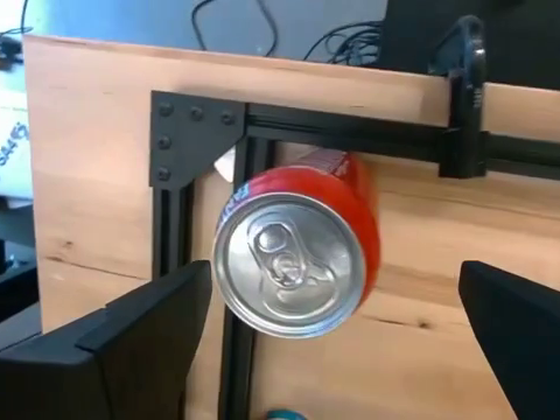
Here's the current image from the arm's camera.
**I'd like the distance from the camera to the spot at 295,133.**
approx. 22.0 cm

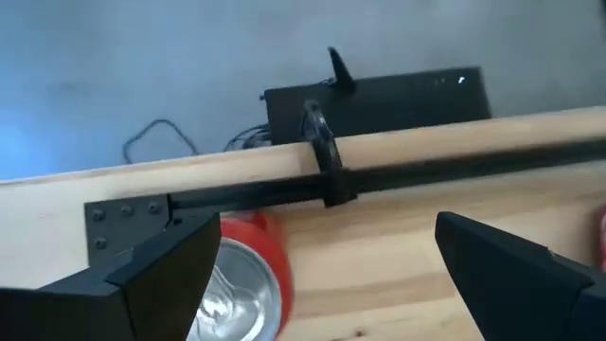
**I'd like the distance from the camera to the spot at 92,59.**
approx. 93.4 cm

